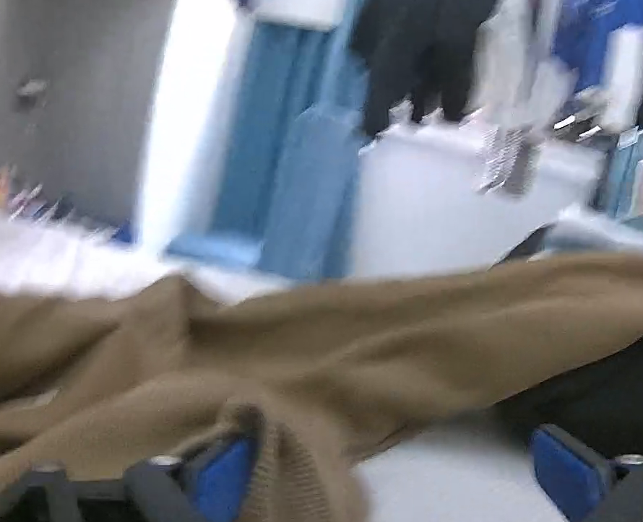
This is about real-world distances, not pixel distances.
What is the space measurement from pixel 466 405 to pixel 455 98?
1.293m

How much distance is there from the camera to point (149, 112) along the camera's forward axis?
1591mm

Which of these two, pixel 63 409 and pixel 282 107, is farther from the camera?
pixel 282 107

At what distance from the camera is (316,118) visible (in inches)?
67.11

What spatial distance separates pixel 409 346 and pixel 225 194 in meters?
2.090

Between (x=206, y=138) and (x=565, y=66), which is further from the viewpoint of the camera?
(x=206, y=138)

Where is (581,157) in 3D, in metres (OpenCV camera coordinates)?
(1.282, -0.546, 2.439)

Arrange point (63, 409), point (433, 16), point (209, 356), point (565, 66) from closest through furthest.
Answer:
point (63, 409) < point (209, 356) < point (433, 16) < point (565, 66)

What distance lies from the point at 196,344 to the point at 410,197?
2035 mm

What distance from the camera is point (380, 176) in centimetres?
250.0

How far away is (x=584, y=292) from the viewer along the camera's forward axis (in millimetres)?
478

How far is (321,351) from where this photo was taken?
22.66 inches

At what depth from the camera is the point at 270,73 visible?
2400 mm

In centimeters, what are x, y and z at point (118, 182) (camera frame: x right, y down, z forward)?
(-65.7, -25.9, 163.2)

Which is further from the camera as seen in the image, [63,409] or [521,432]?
[521,432]

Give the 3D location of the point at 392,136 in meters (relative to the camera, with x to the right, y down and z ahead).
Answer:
(0.322, -0.589, 2.458)

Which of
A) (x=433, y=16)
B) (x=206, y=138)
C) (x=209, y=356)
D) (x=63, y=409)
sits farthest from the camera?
(x=206, y=138)

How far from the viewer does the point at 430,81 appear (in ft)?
4.986

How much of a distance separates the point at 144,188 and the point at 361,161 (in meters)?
1.144

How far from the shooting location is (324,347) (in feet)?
1.895

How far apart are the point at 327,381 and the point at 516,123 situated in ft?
5.189

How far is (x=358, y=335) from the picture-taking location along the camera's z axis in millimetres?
567

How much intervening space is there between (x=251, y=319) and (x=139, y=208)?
1185 mm
